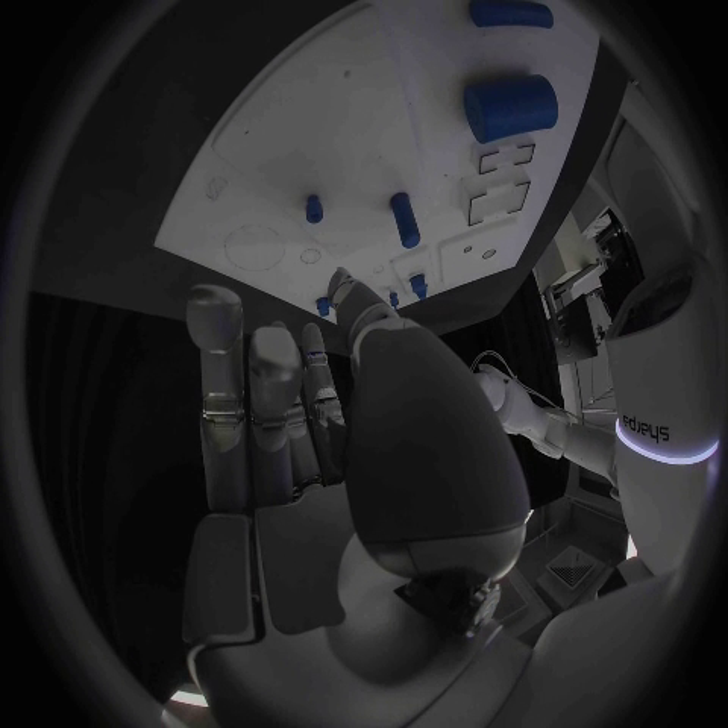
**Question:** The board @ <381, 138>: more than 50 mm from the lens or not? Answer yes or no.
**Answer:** yes

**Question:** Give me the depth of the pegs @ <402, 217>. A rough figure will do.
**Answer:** about 143 mm

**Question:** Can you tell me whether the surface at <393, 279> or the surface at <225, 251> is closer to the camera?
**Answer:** the surface at <225, 251>

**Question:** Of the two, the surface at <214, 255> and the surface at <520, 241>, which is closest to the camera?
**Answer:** the surface at <214, 255>

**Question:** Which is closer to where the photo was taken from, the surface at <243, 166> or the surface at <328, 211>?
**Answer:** the surface at <243, 166>

